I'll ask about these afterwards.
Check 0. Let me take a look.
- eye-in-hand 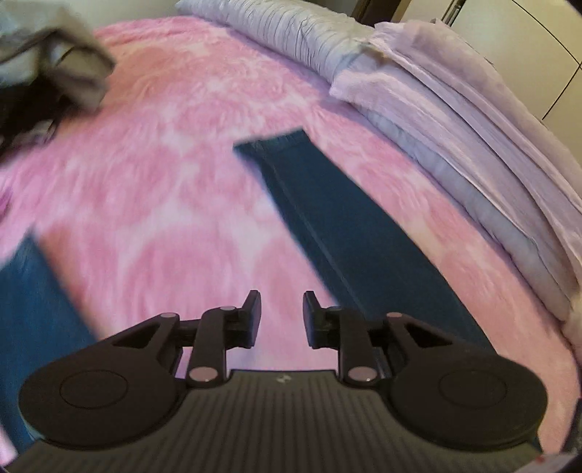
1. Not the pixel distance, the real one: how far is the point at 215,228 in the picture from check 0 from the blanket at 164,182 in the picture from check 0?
~8.5 cm
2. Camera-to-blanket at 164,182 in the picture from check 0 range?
~29.2 cm
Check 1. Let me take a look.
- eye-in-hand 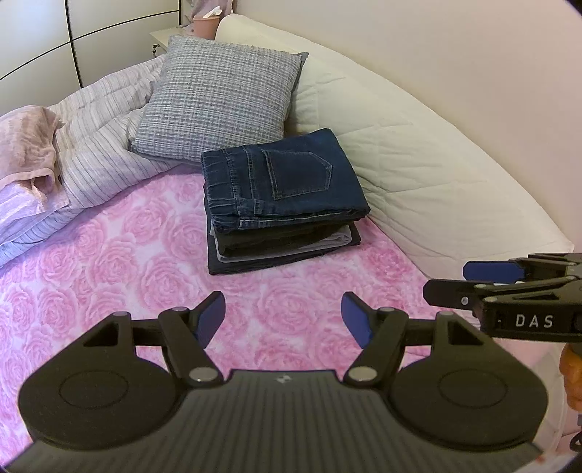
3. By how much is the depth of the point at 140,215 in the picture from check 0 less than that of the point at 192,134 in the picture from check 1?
34.7 cm
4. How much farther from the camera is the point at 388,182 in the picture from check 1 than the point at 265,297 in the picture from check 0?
32.2 cm
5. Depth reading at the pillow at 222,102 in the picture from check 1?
~60.7 cm
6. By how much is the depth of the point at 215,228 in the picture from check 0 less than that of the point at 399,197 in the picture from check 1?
29.0 cm
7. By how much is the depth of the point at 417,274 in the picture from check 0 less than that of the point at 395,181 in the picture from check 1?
22.5 cm
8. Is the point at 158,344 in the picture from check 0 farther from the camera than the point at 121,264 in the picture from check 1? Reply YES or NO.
NO
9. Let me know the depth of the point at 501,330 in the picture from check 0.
~34.4 cm
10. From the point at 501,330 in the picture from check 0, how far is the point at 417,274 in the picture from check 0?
~22.7 cm
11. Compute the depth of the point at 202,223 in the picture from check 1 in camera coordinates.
~62.3 cm
